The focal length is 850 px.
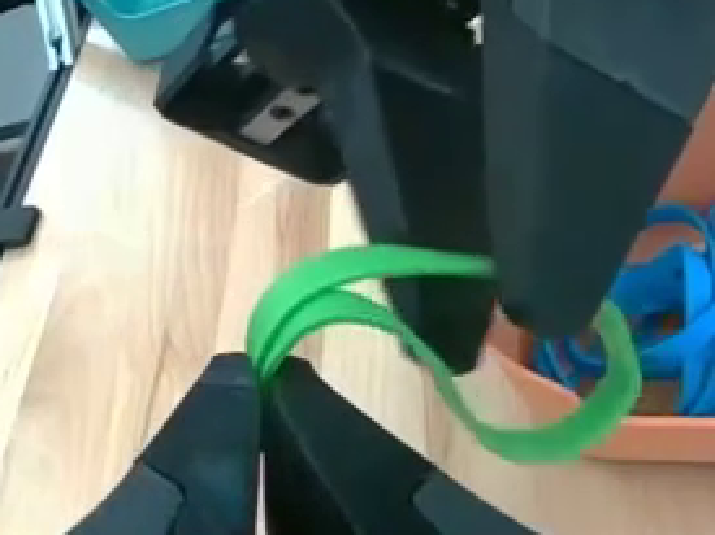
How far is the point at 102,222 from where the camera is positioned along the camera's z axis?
0.420 m

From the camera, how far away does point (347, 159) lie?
0.145m

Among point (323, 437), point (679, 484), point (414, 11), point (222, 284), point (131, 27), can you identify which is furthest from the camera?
point (131, 27)

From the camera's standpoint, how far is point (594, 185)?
11.6 cm

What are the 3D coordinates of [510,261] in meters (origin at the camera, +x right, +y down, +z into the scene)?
(0.018, -0.001, 0.112)

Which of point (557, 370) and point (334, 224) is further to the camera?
point (334, 224)

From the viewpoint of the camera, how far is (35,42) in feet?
7.802

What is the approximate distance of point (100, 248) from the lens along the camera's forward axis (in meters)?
0.408

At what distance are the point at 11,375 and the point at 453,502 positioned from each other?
342mm

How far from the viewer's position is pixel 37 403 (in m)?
0.353

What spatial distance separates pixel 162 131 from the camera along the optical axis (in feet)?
1.490

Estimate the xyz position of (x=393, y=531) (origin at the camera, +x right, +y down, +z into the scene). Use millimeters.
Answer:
(2, 20, 66)

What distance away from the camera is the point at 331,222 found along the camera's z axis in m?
0.372

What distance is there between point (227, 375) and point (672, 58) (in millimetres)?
75

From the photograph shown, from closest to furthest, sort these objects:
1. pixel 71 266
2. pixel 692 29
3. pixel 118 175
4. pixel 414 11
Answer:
pixel 692 29 → pixel 414 11 → pixel 71 266 → pixel 118 175

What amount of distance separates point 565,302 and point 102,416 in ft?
0.873

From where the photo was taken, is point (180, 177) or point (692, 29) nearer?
point (692, 29)

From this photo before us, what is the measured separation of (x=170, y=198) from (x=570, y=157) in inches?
12.83

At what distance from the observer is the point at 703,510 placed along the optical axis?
25.9 centimetres

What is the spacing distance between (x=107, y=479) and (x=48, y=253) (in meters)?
0.147

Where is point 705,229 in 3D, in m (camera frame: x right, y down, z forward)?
(0.105, -0.012, 0.288)

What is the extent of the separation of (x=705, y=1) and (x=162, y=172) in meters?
0.338

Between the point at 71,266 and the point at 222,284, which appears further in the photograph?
the point at 71,266
